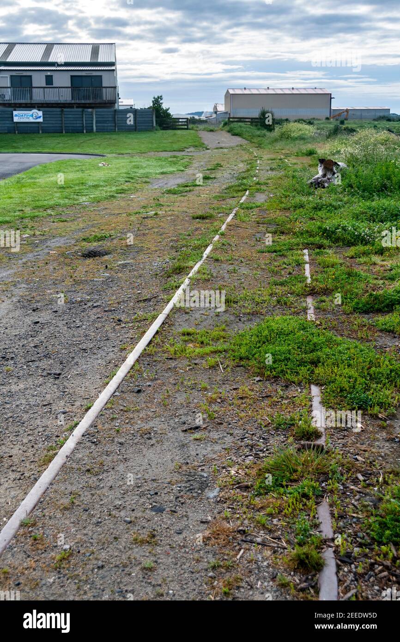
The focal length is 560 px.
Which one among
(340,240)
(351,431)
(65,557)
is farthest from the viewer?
(340,240)

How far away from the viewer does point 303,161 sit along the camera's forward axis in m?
25.5

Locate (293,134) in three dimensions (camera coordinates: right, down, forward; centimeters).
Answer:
(646, -1283, 3853)

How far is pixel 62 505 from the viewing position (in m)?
3.85

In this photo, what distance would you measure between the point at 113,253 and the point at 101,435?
656 centimetres

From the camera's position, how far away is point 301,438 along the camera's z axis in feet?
14.9

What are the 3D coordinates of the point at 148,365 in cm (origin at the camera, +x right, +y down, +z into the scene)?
(-55, 47, 594)

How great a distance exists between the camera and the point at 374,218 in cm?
1203

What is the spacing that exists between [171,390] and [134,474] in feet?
4.38

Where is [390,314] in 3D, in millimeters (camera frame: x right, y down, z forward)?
(2378, -78, 7000)

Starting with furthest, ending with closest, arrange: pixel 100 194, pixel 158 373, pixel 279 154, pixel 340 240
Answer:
pixel 279 154 → pixel 100 194 → pixel 340 240 → pixel 158 373

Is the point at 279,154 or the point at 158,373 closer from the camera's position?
the point at 158,373

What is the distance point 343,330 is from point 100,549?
13.4 ft

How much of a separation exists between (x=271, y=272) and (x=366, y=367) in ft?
12.5

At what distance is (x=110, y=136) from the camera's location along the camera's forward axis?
1704 inches

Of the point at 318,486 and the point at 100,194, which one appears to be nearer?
the point at 318,486

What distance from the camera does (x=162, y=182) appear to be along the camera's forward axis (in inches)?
828

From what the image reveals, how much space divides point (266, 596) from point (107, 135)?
45.5 meters

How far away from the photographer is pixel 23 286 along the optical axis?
891cm

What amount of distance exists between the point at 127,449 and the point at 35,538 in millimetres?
1095

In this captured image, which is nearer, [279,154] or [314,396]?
[314,396]

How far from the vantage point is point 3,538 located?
3555 millimetres

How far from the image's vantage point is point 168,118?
54094mm
